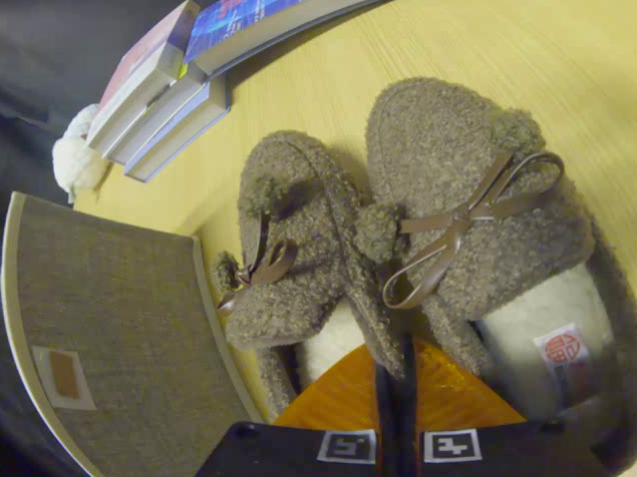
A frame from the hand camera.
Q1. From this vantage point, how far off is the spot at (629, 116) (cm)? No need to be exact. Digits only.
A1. 13

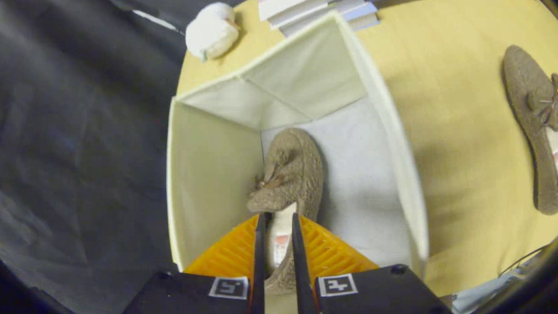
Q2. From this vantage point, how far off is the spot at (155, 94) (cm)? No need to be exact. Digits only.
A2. 59

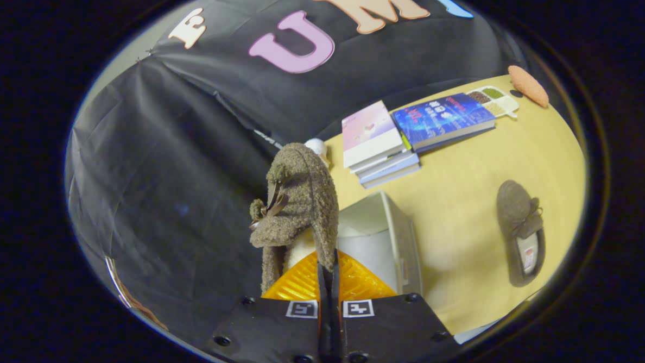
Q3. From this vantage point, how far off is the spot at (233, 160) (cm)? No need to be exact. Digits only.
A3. 72

